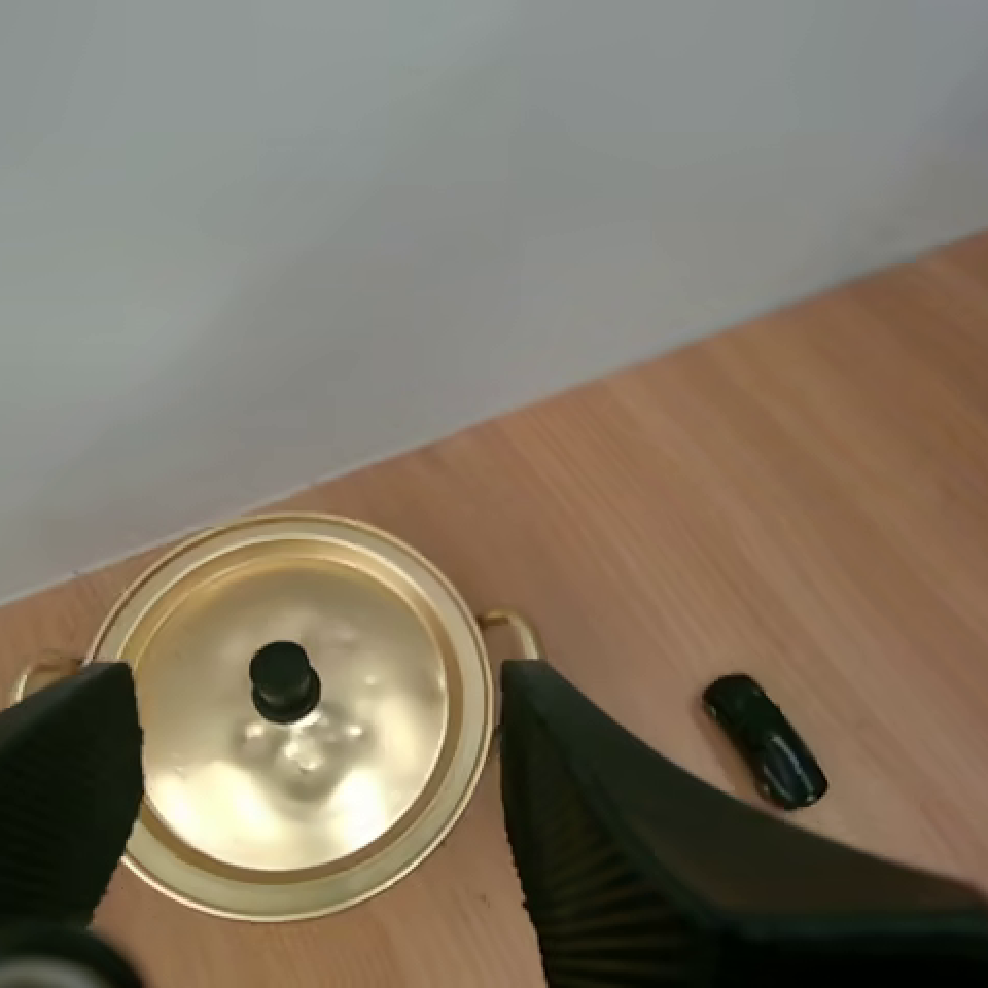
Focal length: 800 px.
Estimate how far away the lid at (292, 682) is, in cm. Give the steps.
True span ≈ 16.3 cm
Opposite edges: (262, 518), (334, 910)
Span in pixels = √((334 - 262)² + (910 - 518)²) = 399 px
Distance = focal length × true span / span in pixels = 800 × 16.3 / 399 = 32.7 cm
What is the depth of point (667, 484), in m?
0.48
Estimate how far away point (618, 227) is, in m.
0.41
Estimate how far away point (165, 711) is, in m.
0.32
